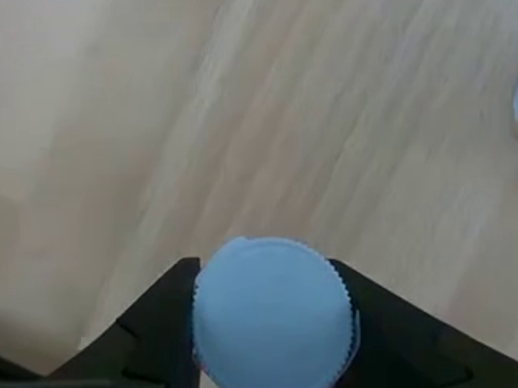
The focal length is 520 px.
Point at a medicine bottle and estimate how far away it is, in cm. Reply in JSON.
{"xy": [274, 326], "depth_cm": 8.1}
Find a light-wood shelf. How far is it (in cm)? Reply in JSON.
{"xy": [97, 94], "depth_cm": 18.7}
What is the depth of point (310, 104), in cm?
14.2
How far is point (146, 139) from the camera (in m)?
0.19
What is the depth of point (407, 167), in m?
0.14
